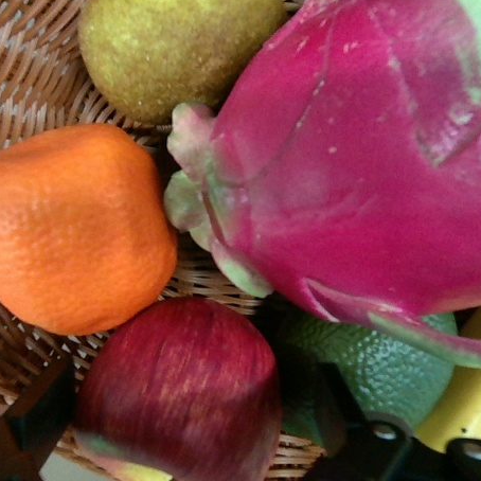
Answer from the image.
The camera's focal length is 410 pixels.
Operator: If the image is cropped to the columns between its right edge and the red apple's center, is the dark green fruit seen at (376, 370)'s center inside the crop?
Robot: yes
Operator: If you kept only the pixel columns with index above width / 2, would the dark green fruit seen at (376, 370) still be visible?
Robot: yes
